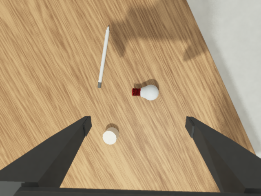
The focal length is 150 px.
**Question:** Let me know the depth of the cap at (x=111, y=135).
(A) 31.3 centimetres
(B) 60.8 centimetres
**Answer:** A

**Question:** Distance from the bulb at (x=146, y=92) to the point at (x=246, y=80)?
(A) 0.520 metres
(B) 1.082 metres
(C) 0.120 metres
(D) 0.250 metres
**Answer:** B

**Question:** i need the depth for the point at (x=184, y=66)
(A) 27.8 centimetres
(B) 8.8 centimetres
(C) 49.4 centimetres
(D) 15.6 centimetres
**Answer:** A

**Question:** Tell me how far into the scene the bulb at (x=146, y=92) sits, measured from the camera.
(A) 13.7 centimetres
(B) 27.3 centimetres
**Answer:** B

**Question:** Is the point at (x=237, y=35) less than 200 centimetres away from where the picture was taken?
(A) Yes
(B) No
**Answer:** A

